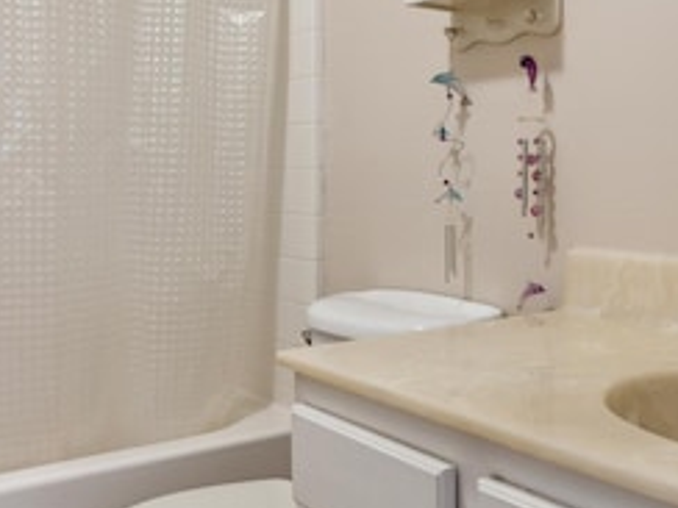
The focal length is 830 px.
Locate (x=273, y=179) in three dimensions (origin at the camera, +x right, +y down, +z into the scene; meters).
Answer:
(-0.14, -0.19, 2.14)

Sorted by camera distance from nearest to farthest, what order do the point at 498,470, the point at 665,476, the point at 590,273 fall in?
the point at 665,476 < the point at 498,470 < the point at 590,273

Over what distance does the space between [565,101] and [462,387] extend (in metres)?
0.62

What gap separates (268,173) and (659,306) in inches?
47.6

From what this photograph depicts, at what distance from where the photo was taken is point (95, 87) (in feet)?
6.36

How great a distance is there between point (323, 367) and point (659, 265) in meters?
0.50

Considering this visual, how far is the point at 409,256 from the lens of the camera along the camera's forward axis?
1694mm

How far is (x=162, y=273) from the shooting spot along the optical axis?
2.03 m

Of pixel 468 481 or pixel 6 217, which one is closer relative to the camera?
pixel 468 481

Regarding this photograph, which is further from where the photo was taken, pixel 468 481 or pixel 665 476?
pixel 468 481

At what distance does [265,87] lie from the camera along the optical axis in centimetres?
208

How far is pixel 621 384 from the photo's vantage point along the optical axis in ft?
2.83

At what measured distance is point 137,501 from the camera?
6.04ft

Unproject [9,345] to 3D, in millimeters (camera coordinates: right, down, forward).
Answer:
(-653, 187, 1902)

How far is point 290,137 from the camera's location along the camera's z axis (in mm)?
2129

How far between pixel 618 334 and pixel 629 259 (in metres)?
0.13

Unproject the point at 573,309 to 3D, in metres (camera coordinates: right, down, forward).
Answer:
(0.37, 0.09, 1.26)

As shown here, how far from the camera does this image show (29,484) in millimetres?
1759

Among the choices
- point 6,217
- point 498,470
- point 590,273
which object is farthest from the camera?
point 6,217

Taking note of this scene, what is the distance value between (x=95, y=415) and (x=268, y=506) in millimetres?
611

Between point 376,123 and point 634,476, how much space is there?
129 cm

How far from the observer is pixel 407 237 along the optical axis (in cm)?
170
